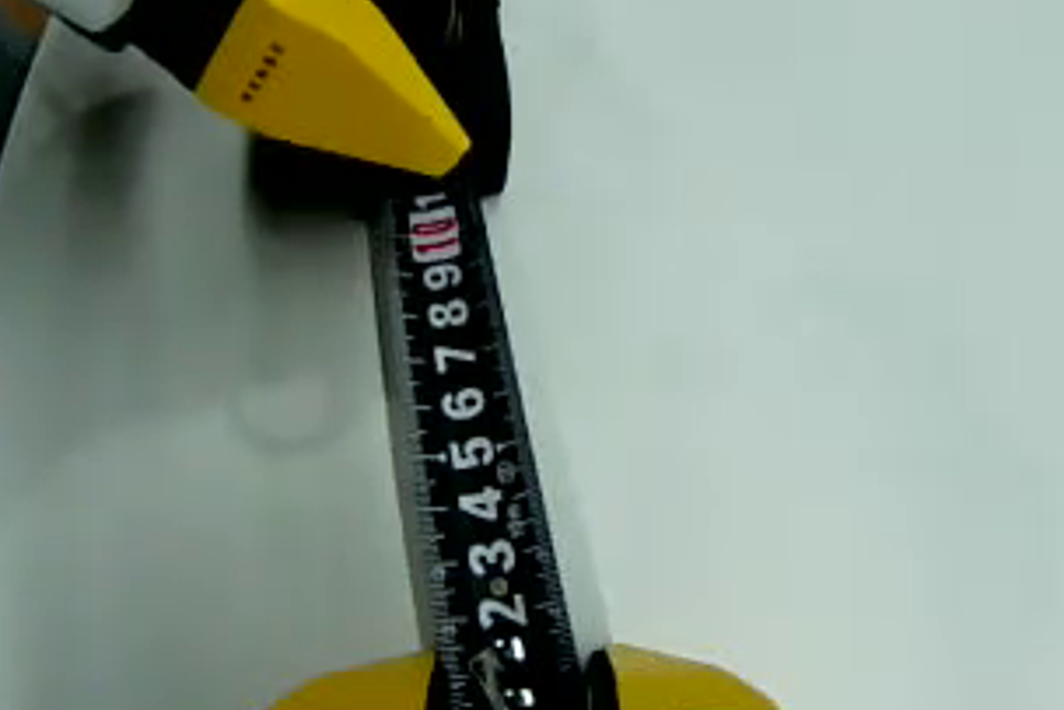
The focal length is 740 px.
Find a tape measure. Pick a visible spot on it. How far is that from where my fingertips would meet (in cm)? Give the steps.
Where the fingertips would meet: pixel (550, 643), depth: about 12.5 cm
Tape measure: pixel (481, 540), depth: about 12.4 cm
Forward = object depth - fingertip depth = 12.4 - 12.5 = -0.1 cm
Right of the fingertips: about -1.2 cm
Down from the fingertips: about -2.1 cm
Straight-line distance = sqrt(forward^2 + right^2 + down^2) = sqrt((-0.1)^2 + (-1.2)^2 + (-2.1)^2) = 2.4 cm
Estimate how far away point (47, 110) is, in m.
0.21
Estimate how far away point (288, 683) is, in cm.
12.6
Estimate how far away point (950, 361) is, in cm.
15.3
